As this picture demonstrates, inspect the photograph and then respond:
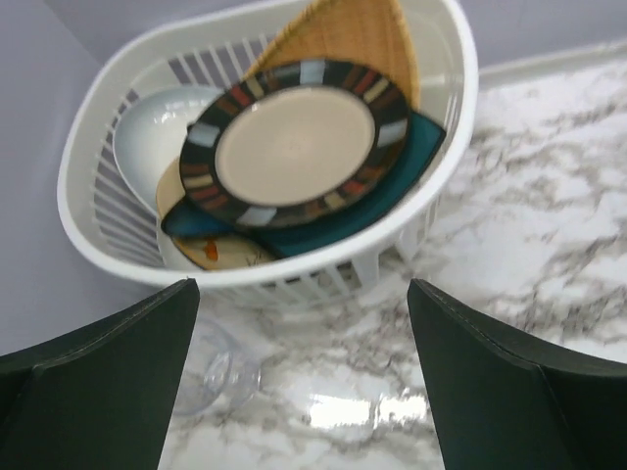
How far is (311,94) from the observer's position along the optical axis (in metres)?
0.405

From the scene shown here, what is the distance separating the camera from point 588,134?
430 millimetres

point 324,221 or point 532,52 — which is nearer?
point 324,221

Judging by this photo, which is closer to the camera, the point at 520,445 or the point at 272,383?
the point at 520,445

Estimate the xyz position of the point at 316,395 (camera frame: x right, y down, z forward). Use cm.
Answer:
(0.1, 15.5, 38.1)

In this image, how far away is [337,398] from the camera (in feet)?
1.228

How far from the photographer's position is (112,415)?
8.9cm

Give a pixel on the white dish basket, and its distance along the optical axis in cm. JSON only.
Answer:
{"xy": [461, 88], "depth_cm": 30.5}

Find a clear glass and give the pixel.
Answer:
(211, 367)

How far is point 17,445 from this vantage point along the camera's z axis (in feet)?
0.207

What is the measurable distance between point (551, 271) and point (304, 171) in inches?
10.28

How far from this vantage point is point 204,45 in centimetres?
46.0

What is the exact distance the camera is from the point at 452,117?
12.21 inches

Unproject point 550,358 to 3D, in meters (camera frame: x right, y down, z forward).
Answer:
(0.045, 0.023, 0.072)

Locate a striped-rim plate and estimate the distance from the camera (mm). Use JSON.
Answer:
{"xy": [294, 142], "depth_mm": 381}

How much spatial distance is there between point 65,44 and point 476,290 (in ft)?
1.760

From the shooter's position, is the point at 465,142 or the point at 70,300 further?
the point at 70,300

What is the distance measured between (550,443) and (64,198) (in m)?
0.413

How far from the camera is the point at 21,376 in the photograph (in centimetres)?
6.2

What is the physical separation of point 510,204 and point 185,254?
342mm
